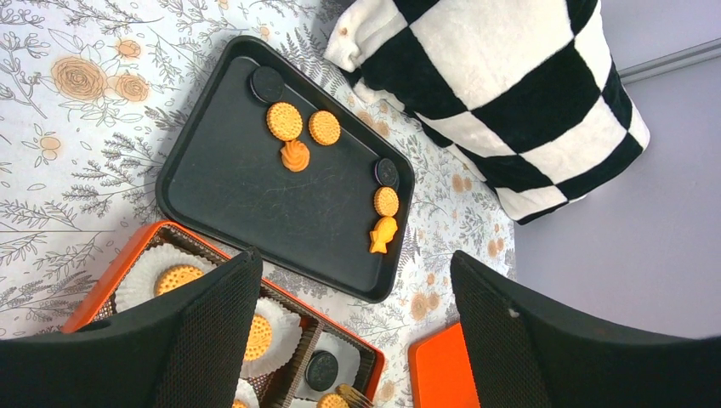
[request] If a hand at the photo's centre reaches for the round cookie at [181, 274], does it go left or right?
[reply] left
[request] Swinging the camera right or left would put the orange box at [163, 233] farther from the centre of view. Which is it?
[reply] right
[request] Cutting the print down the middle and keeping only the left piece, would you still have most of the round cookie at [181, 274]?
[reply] yes
